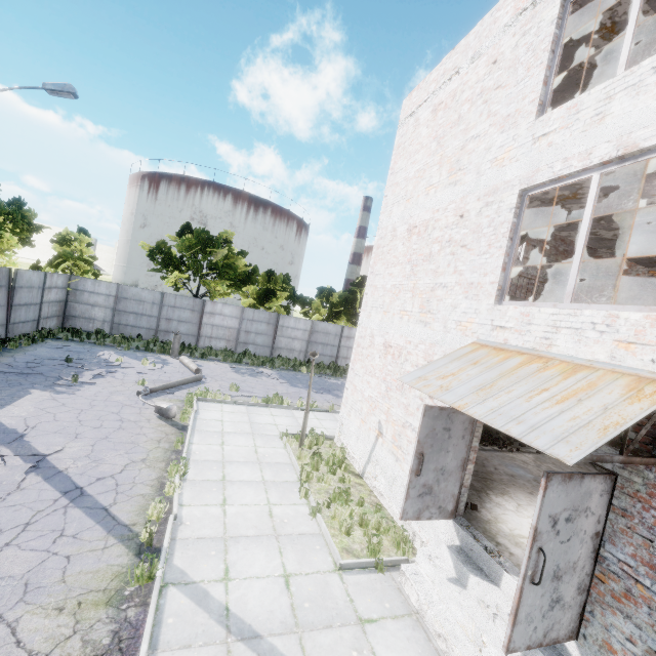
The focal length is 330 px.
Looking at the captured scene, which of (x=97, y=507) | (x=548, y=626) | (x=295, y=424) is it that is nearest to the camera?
(x=548, y=626)

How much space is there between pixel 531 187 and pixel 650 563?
5.69 metres

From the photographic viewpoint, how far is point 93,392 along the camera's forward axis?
1232 cm

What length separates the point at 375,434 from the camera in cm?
952

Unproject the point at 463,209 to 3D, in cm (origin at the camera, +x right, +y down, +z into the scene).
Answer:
(313, -273, 756)

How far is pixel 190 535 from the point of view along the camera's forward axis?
621 cm

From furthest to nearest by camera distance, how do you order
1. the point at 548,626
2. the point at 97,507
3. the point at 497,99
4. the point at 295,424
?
the point at 295,424
the point at 497,99
the point at 97,507
the point at 548,626

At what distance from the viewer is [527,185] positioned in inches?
237

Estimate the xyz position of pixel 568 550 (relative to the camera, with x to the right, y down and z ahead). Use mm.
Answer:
(2863, 2655, 3906)

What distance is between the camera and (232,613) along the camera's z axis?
4859 mm

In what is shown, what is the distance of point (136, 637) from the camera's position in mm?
4289

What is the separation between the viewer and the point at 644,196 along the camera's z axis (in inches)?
241

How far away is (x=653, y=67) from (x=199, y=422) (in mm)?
13200

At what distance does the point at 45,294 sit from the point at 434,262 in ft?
73.9

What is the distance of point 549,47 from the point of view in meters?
6.07

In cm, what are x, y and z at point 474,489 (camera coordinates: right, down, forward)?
(347, 383, 779)

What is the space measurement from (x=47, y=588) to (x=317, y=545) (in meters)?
4.30

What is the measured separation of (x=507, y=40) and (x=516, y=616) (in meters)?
10.3

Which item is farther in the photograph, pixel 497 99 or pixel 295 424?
pixel 295 424

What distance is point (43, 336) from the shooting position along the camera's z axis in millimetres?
18812

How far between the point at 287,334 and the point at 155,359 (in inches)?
422

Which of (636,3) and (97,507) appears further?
(97,507)

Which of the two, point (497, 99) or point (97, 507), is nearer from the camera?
point (97, 507)
